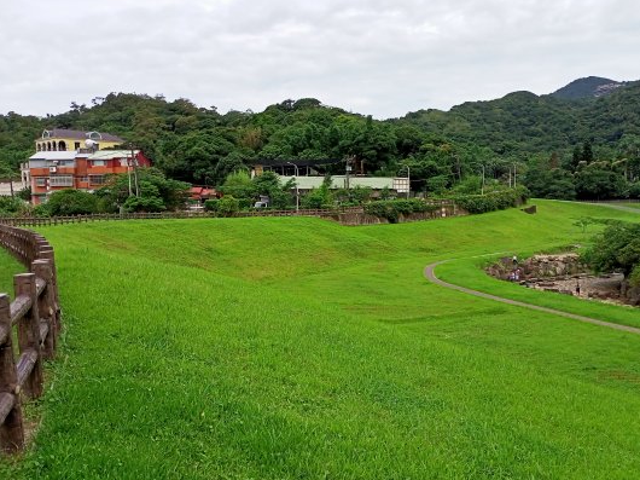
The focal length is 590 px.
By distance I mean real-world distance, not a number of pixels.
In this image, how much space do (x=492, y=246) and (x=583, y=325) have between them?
1592 inches

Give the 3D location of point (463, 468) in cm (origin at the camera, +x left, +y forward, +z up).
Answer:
(-154, 633, -246)

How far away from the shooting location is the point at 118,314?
36.7ft

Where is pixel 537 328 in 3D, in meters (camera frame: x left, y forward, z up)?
(-9.10, 24.53, -3.68)

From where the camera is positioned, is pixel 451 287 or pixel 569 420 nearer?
pixel 569 420

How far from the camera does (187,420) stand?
6355mm

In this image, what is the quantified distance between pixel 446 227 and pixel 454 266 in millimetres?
22148

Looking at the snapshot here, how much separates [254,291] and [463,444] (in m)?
11.4

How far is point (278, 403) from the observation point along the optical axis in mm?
7574

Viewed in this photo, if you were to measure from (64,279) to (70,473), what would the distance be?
10.8 m

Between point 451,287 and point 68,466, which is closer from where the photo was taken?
point 68,466

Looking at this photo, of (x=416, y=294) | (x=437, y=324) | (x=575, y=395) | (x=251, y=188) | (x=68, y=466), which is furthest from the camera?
(x=251, y=188)

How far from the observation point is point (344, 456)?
20.1 feet

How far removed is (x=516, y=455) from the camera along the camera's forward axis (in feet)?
23.4

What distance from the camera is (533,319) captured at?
1036 inches

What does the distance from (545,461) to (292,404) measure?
10.5 ft

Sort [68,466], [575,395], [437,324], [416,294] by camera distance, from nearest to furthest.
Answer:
[68,466]
[575,395]
[437,324]
[416,294]

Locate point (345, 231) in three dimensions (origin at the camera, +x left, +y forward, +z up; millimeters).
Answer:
(-2458, 56007, 790)

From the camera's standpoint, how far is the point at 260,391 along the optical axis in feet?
26.2

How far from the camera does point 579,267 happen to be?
5480 centimetres

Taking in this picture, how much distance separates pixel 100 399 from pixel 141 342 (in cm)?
294

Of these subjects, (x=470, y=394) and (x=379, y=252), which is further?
(x=379, y=252)

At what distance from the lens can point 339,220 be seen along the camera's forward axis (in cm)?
6191
